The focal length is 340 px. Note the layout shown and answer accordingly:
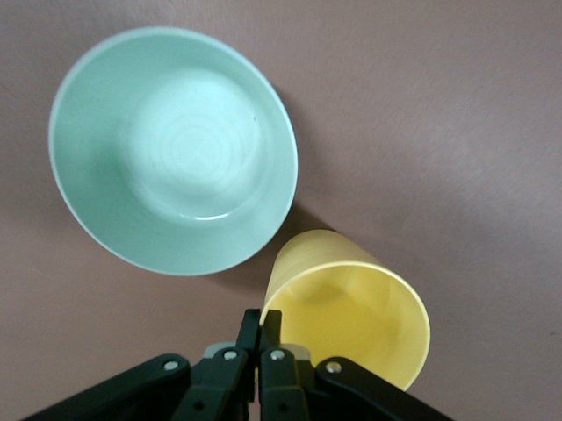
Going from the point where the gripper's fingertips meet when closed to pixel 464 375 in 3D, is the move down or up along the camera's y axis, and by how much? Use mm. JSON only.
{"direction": "down", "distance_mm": 61}

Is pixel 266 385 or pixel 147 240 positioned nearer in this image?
pixel 266 385

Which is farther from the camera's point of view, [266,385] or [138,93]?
[138,93]

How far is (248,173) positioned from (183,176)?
0.131ft

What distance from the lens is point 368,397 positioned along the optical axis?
95 mm

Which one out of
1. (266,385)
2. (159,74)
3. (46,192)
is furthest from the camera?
(46,192)

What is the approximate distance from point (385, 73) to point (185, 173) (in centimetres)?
13.1

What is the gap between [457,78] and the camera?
19.3 centimetres

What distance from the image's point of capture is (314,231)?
0.217 meters

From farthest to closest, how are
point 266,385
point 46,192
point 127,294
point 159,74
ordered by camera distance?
point 127,294
point 46,192
point 159,74
point 266,385

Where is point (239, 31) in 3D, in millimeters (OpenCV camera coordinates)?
(-24, -100, 185)

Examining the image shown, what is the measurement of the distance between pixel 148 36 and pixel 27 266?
0.585ft

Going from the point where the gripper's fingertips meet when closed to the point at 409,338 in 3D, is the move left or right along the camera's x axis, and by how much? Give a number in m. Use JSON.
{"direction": "right", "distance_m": 0.071}

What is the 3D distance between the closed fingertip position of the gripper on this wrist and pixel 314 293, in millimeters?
74

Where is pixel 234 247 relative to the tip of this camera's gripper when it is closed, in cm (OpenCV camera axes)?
(-1.7, -4.4, 2.4)

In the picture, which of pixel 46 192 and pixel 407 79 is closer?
pixel 407 79

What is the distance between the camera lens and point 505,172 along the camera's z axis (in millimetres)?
209

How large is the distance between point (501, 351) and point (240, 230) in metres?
0.215

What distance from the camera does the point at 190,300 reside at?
9.29 inches

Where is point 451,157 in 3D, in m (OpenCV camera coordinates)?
(0.102, -0.035, 0.206)

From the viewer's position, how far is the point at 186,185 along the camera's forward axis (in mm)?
210

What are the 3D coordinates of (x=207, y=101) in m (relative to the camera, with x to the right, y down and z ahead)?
(-0.044, -0.065, 0.196)

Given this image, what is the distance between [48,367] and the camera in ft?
0.830

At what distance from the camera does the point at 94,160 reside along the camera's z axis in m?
0.184

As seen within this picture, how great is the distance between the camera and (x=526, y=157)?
0.678 feet

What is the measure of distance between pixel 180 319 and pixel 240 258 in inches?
3.79

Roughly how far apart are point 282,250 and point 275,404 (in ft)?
0.434
